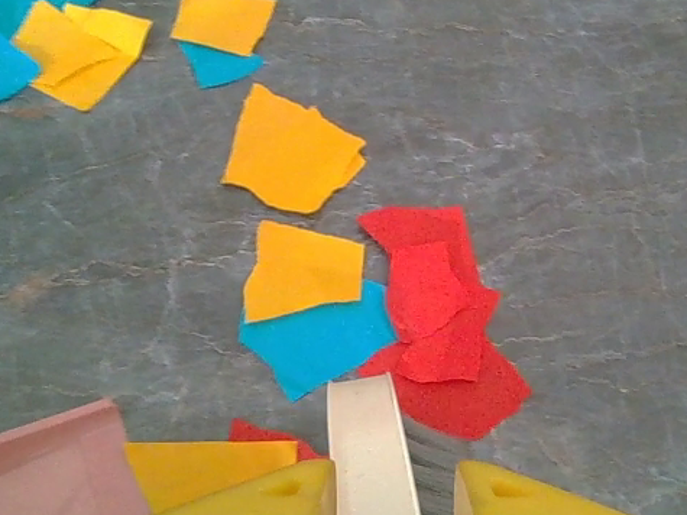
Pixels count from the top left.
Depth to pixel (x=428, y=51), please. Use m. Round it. The camera is 0.33 m from pixel (x=428, y=51).
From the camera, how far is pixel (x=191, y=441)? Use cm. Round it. It's about 24 cm away.
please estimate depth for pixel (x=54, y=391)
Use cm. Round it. The camera is 24 cm from pixel (x=54, y=391).
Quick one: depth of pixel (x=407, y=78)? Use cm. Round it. Approximately 32 cm.
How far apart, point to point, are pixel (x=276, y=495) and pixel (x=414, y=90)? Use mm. It comes to 277 mm.
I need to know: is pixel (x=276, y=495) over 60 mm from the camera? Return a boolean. true
